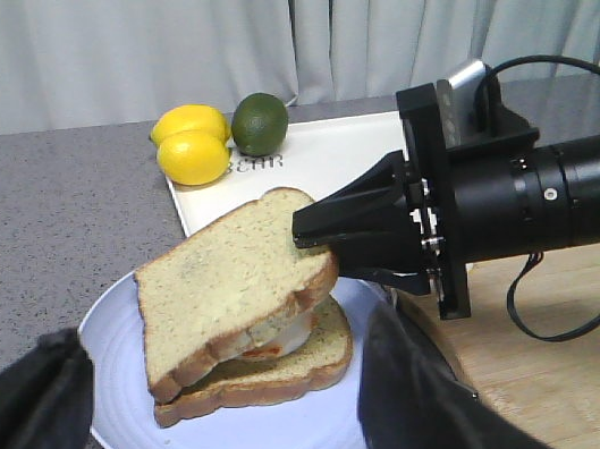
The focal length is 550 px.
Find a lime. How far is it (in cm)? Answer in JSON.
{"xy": [260, 121], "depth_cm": 62.2}
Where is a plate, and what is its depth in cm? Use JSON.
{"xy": [213, 442], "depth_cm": 34.0}
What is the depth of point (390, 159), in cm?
30.5
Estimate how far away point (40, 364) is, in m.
0.092
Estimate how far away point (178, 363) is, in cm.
32.8
